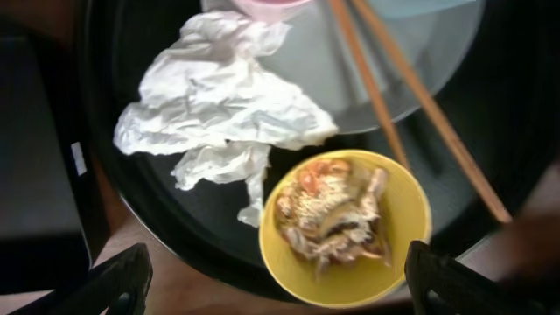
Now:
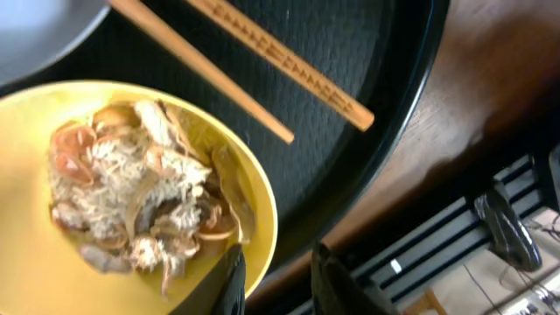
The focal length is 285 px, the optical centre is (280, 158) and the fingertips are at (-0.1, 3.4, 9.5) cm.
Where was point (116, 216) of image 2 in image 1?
[316, 218]
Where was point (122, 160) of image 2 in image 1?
[336, 189]
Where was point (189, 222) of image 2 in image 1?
[358, 240]
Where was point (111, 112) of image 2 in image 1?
[343, 161]
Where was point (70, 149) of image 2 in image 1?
[313, 171]
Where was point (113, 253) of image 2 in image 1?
[307, 238]
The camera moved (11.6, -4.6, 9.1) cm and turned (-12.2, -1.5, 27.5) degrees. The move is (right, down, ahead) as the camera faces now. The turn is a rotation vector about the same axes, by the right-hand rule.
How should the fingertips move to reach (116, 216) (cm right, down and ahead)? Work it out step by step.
Same point in image 1: (316, 218)
Lens distortion: small
With the camera's turn undone = (316, 218) rotated by (12.2, 1.5, -27.5) degrees = (332, 134)
Disparity in x = 332 - 116 = 216 px
Pixels from centre = 332 - 280 = 52 px
Depth = (focal length * move right - pixels from centre * move ahead) / disparity = (285 * 11.6 - 52 * 9.1) / 216 = (3306 - 473.2) / 216 = 2832.8 / 216 = 13.1 cm
Right of the camera = (x - centre x) * depth / focal length = (116 - 280) * 13.1 / 285 = -7.5 cm
Down from the camera = (y - centre y) * depth / focal length = (216 - 158) * 13.1 / 285 = 2.7 cm
From the fingertips = (right, down, depth) - fingertips = (-7.5, 2.7, 13.1) - (-0.1, 3.4, 9.5) = (-7.4, -0.7, 3.6) cm
Between the fingers? no
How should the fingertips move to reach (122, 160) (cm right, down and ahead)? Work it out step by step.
Same point in image 1: (336, 189)
Lens distortion: small
With the camera's turn undone = (336, 189) rotated by (12.2, 1.5, -27.5) degrees = (338, 99)
Disparity in x = 338 - 122 = 216 px
Pixels from centre = 338 - 280 = 58 px
Depth = (focal length * move right - pixels from centre * move ahead) / disparity = (285 * 11.6 - 58 * 9.1) / 216 = (3306 - 527.8) / 216 = 2778.2 / 216 = 12.9 cm
Right of the camera = (x - centre x) * depth / focal length = (122 - 280) * 12.9 / 285 = -7.2 cm
Down from the camera = (y - centre y) * depth / focal length = (160 - 158) * 12.9 / 285 = 0.1 cm
From the fingertips = (right, down, depth) - fingertips = (-7.2, 0.1, 12.9) - (-0.1, 3.4, 9.5) = (-7.1, -3.3, 3.4) cm
Between the fingers? no
